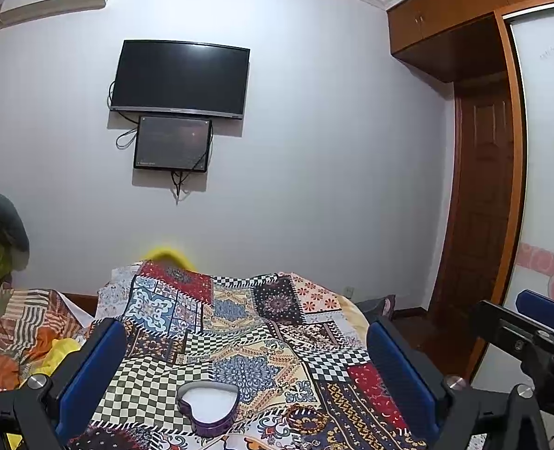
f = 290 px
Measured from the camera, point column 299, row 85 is 161.7cm away.
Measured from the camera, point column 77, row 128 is 126.1cm away.
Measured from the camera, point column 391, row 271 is 205.5cm away.
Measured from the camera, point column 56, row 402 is 5.1cm away.
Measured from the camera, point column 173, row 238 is 153.7cm away.
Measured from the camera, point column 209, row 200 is 156.7cm away.
